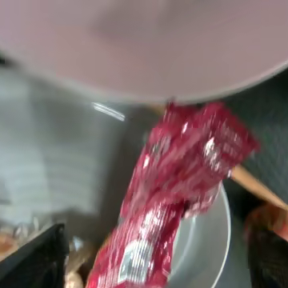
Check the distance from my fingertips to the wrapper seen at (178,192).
The fingertips are 21 millimetres from the wrapper seen at (178,192).
